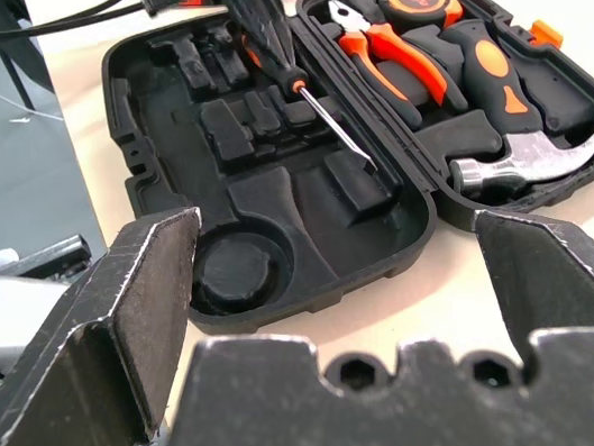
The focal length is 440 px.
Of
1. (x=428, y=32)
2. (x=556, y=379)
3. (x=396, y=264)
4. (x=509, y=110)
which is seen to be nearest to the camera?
(x=556, y=379)

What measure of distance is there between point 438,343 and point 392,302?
17.7 cm

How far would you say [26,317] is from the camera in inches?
15.06

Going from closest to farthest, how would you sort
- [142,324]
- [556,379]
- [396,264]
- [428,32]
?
[556,379]
[142,324]
[396,264]
[428,32]

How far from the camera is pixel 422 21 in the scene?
1.081 feet

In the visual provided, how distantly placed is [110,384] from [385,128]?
22.6 cm

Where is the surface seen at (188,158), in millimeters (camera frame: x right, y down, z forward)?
(-68, -41, 282)

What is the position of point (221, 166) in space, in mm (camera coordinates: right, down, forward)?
(-45, -34, 269)

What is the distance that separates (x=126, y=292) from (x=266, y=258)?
0.530ft

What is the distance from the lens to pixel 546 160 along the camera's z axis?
0.806 ft

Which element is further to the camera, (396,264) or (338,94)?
(338,94)

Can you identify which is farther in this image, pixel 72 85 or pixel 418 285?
pixel 72 85

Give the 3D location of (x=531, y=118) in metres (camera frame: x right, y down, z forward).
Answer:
(0.142, -0.063, 0.262)

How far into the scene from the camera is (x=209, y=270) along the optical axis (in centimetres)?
22.2

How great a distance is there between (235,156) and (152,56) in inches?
5.02

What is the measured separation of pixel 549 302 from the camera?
0.07 m

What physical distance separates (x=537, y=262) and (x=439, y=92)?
23.3 cm

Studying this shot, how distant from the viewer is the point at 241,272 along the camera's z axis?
22.1 cm

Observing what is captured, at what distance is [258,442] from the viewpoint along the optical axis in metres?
0.04

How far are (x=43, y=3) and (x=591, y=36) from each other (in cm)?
48.7

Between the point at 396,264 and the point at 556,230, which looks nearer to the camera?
the point at 556,230

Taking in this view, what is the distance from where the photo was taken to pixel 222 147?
265 mm

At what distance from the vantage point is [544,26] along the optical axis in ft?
1.03
